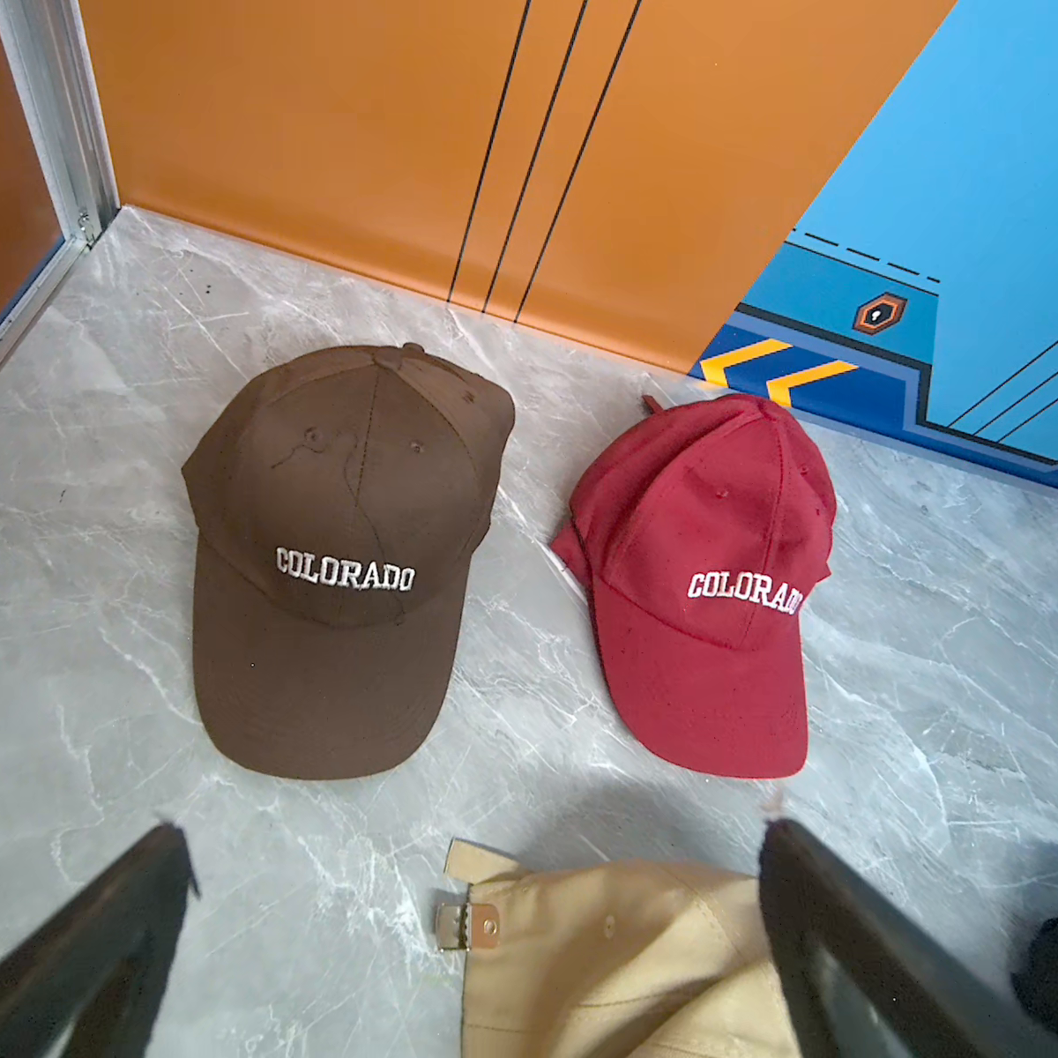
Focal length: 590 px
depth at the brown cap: 302 mm
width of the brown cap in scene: 167 mm
